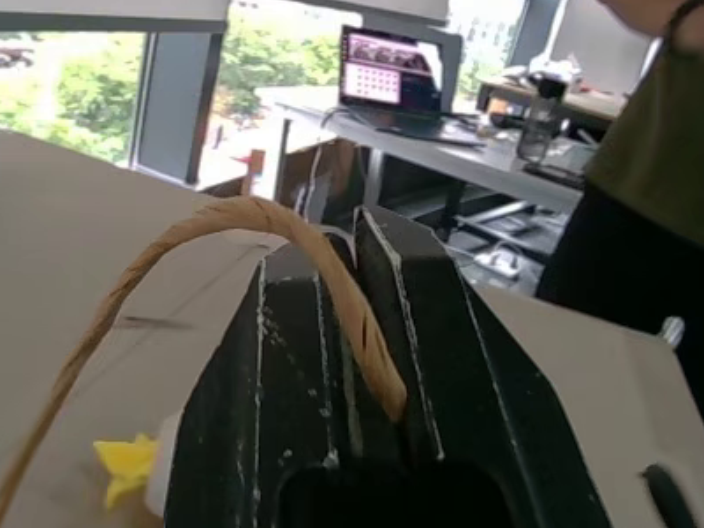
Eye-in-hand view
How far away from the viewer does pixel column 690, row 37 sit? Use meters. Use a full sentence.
Pixel column 690, row 37 is at a depth of 0.877 m.
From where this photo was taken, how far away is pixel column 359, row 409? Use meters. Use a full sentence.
Looking through the camera, pixel column 359, row 409 is about 0.063 m away.
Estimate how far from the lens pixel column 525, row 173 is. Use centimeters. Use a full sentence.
The estimated depth of pixel column 525, row 173 from the camera is 126.1 cm.
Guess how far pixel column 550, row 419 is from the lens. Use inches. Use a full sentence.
Pixel column 550, row 419 appears at a camera distance of 2.6 in.
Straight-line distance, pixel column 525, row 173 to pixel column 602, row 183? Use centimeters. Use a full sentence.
The 3D distance between pixel column 525, row 173 and pixel column 602, row 183 comes to 30.0 cm.
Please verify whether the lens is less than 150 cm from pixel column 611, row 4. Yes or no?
Yes.
